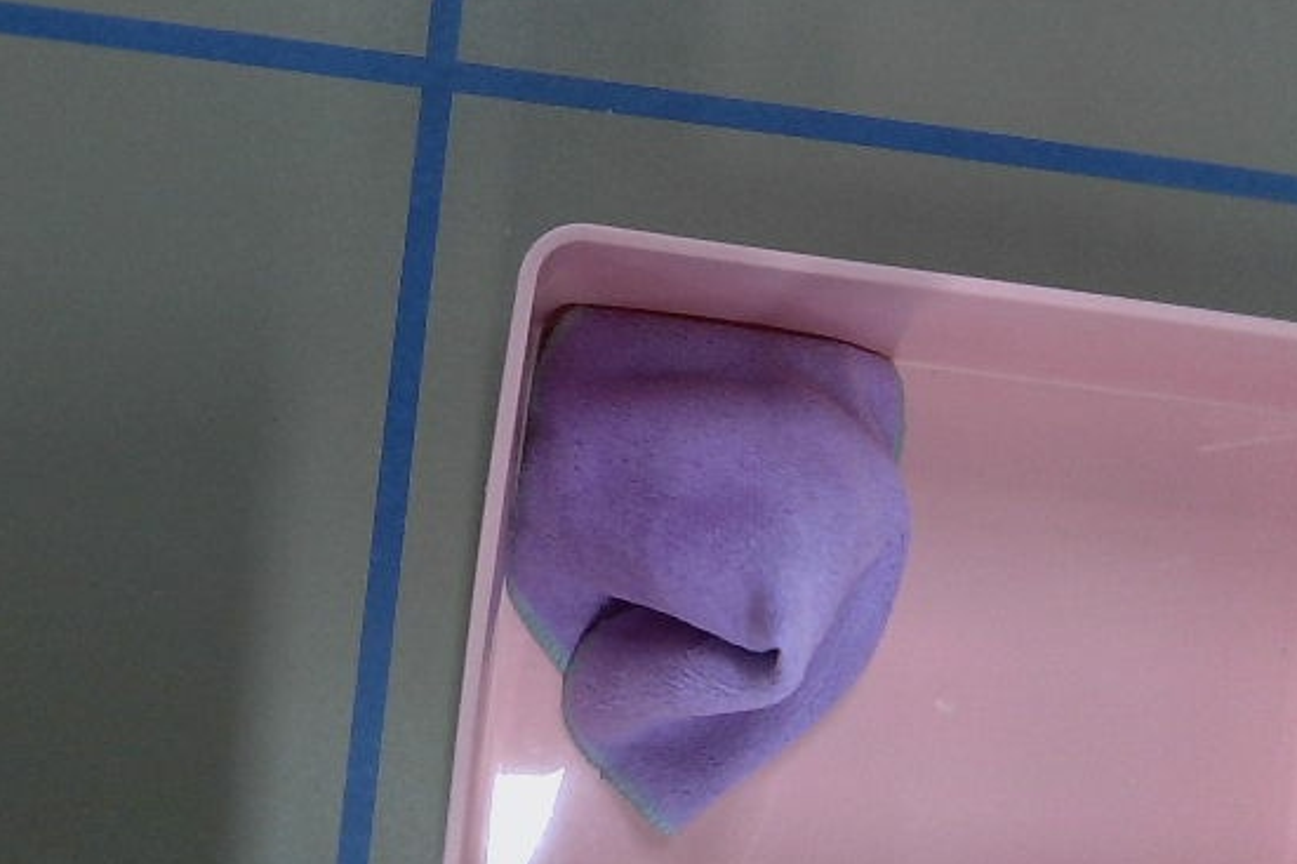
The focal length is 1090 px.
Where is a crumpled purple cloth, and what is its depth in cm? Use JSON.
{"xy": [709, 540], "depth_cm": 27.2}
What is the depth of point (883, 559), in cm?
33.2
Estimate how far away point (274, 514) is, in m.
0.351
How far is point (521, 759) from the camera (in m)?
0.355
